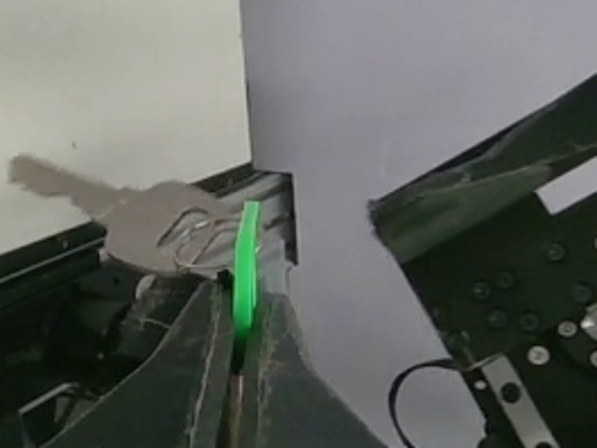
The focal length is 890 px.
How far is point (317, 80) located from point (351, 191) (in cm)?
10.6

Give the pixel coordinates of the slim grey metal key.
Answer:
(111,204)

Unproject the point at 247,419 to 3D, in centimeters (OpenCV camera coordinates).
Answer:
(-0.5, 2.0, 9.0)

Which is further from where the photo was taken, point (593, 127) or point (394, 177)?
point (394, 177)

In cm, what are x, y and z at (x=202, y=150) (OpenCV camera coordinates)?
(-8.1, -6.2, 74.3)

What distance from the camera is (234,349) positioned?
11.4cm

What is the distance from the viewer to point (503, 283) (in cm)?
27.9

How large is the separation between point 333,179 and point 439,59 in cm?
15.4

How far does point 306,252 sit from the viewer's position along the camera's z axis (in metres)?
0.861

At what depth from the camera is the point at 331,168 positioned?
2.695 feet

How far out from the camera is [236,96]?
0.778m

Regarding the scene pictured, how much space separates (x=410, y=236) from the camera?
0.828 ft

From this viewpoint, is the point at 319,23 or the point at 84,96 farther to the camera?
the point at 319,23

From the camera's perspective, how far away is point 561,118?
0.865 ft

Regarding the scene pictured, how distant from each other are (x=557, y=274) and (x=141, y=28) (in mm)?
459

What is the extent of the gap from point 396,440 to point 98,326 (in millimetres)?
384

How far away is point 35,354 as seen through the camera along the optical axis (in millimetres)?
588

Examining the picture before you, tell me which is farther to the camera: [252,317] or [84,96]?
[84,96]
